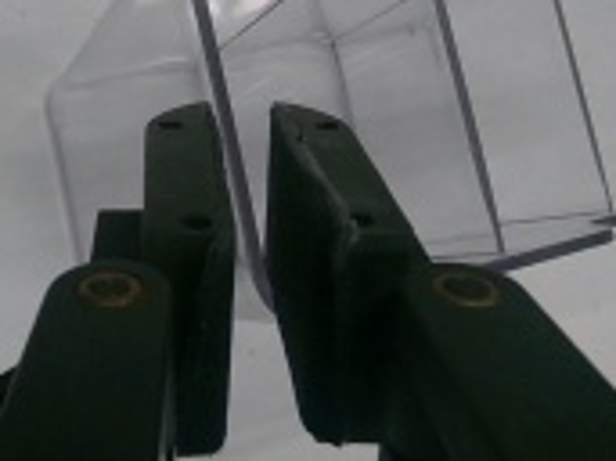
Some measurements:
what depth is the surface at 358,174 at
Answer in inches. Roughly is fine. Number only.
4
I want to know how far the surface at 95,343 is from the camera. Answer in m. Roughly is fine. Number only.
0.07
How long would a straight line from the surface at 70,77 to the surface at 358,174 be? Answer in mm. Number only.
99
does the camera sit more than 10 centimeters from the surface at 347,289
No.
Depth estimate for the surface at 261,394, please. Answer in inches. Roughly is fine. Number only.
8
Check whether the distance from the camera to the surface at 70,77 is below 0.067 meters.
No.
